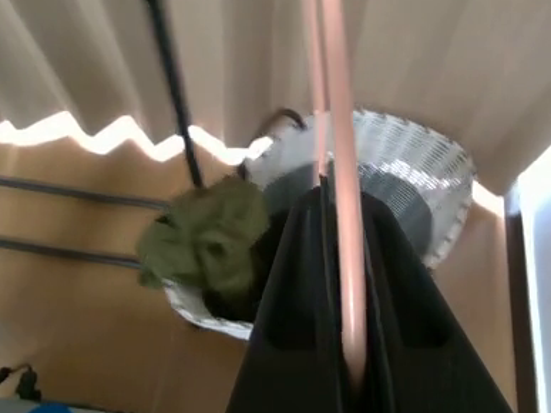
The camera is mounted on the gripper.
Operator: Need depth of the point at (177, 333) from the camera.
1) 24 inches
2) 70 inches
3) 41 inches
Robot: 3
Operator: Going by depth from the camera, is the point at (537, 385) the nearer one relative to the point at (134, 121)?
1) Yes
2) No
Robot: 1
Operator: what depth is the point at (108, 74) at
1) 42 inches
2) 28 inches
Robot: 1
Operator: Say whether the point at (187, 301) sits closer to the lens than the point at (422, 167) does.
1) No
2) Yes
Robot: 2
